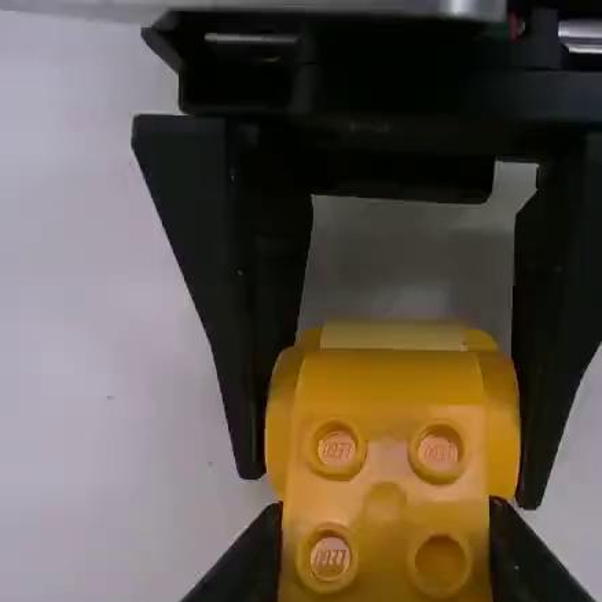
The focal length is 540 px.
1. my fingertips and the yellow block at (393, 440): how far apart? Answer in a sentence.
From the end effector fingertips to the yellow block at (393, 440) it is 2.0 centimetres.
